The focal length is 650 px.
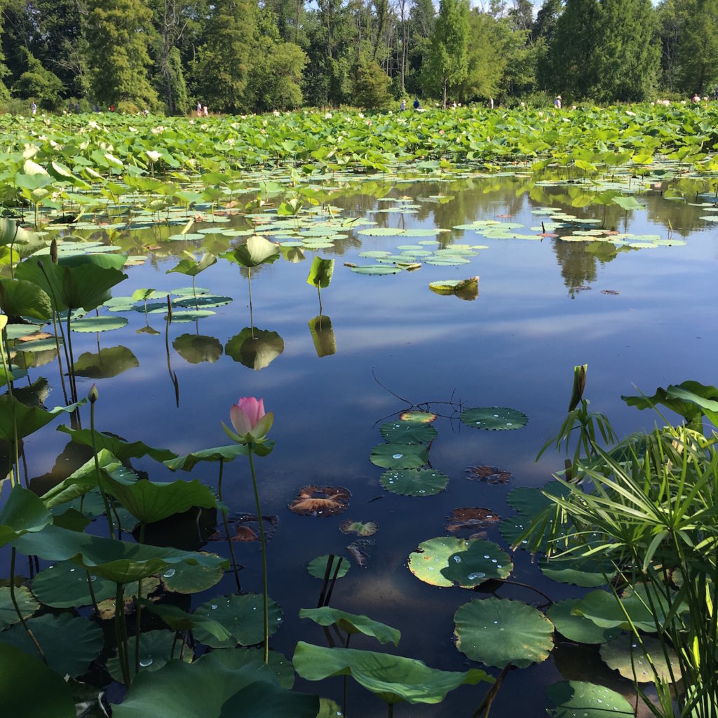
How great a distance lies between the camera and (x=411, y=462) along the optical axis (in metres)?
1.63

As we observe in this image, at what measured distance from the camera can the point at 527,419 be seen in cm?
184

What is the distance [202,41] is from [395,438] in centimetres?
4413

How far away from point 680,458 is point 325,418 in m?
1.16

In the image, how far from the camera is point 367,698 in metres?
0.99

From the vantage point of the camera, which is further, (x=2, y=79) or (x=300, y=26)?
(x=300, y=26)

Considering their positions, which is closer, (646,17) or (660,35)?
(646,17)

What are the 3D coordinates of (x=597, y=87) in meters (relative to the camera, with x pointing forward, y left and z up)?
(27.45, -10.03, 11.39)

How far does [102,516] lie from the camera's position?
1.46m

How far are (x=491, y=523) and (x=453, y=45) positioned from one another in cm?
3119

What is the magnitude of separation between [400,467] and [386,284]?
189 centimetres

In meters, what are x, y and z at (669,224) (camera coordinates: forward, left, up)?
(4.72, -2.24, 0.97)

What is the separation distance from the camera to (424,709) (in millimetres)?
968

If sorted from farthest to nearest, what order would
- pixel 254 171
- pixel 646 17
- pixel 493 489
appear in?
pixel 646 17 > pixel 254 171 > pixel 493 489

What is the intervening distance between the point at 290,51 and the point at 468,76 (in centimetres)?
873

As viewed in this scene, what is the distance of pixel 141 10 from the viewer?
26719 millimetres

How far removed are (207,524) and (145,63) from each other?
3153cm

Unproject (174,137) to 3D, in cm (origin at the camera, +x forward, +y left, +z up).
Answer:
(905, 255, 306)

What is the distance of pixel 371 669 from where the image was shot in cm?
74

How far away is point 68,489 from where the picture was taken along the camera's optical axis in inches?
43.7

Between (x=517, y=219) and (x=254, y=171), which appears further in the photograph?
(x=254, y=171)

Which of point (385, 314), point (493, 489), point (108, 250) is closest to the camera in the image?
point (493, 489)

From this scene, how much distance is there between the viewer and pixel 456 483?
156 centimetres
